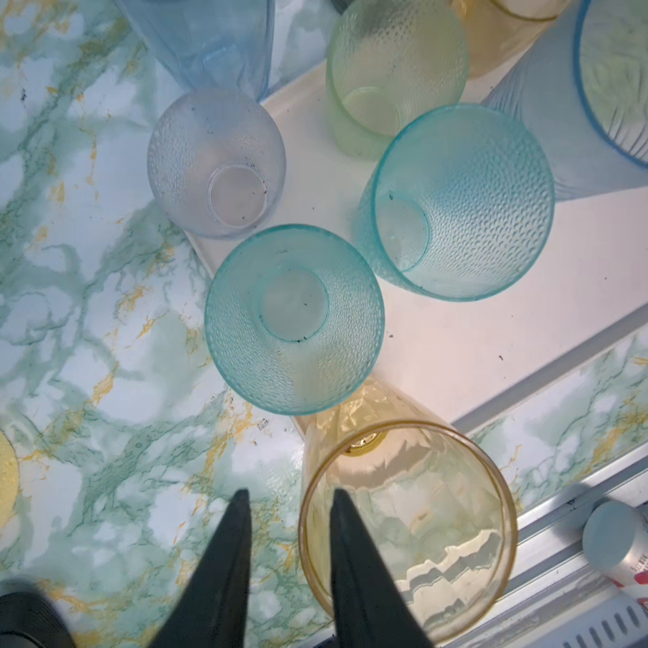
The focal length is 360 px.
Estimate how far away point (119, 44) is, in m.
0.267
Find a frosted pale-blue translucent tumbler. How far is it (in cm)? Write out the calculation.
Position in the image: (296, 306)
Endpoints: (252, 404), (336, 236)
Apparent size = sqrt((336 - 252)^2 + (404 - 236)^2) = 188 px
Physical size ≈ 7.8 cm
Depth = focal length * physical size / apparent size = 360 * 7.8 / 188 = 14.9 cm
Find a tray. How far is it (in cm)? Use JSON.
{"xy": [638, 246], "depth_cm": 26.8}
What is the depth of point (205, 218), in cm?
19.2
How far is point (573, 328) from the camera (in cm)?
27.2
